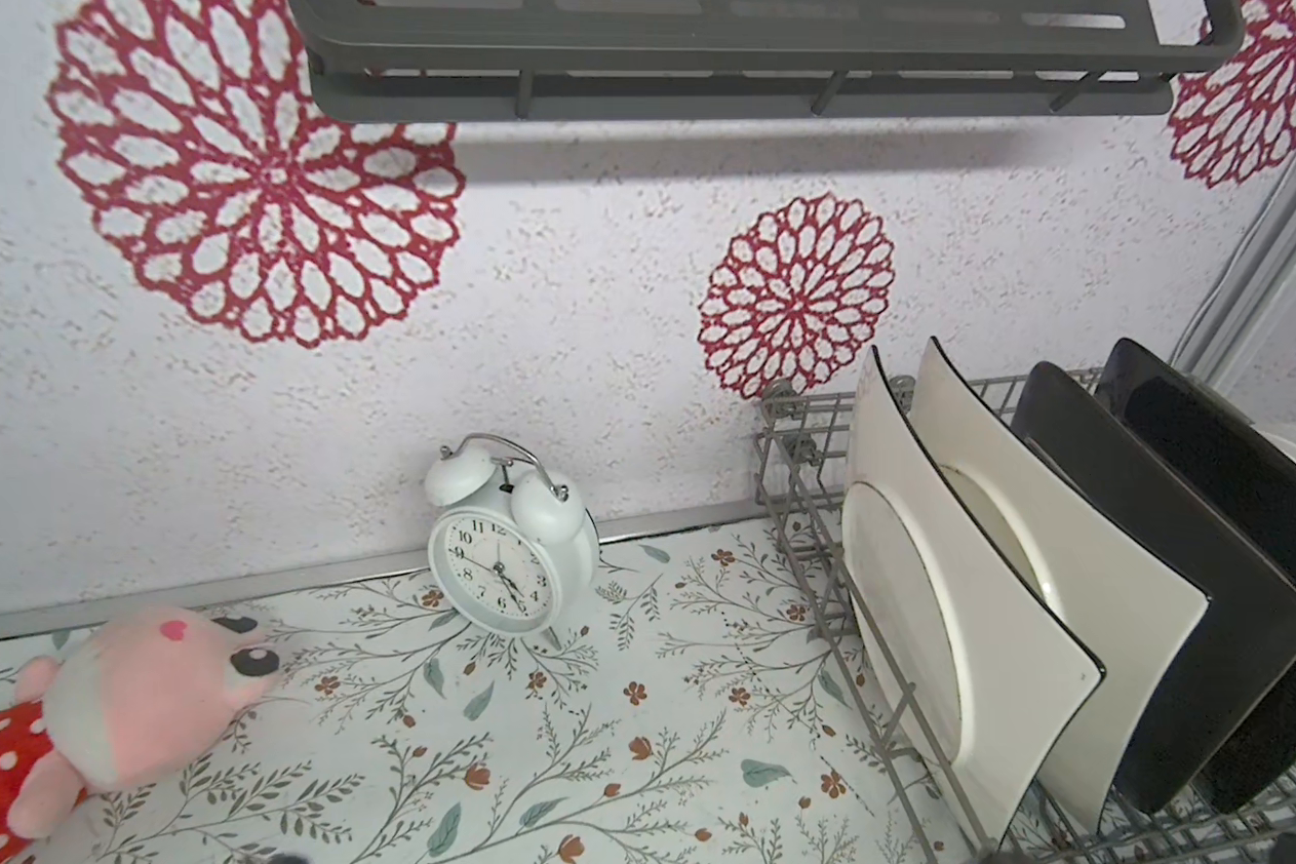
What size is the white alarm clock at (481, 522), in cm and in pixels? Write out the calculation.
Actual size: about 12.2 cm
Edges: (425, 480), (577, 594)
Size in the image = sqrt((577 - 425)^2 + (594 - 480)^2) = 190 px
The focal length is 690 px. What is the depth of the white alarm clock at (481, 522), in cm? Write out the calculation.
Depth = focal length * actual size / size in the image = 690 * 12.2 / 190 = 44.3 cm
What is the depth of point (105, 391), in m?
0.449
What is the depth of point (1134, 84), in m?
0.406
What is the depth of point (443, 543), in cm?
48.4
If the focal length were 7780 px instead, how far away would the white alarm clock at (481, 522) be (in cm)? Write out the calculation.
Depth = focal length * actual size / size in the image = 7780 * 12.2 / 190 = 499.6 cm
